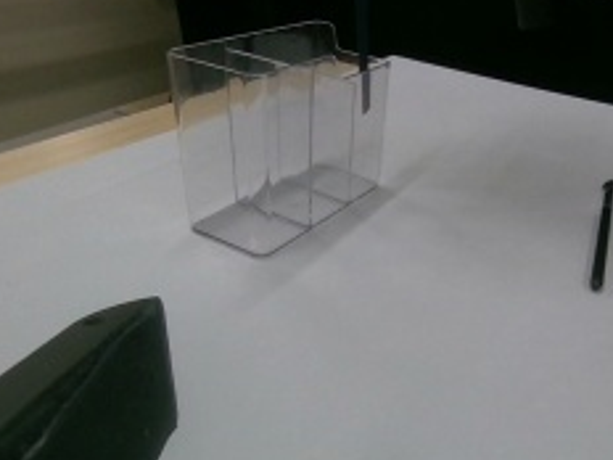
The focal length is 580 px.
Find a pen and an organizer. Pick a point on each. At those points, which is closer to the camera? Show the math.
Pen: at (611, 183), depth ≈ 42.5 cm
Organizer: at (281, 99), depth ≈ 28.5 cm
Comparison: 28.5 < 42.5
Answer: organizer
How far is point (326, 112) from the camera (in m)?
0.32
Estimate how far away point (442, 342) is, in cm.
27.2
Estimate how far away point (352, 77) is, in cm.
32.9
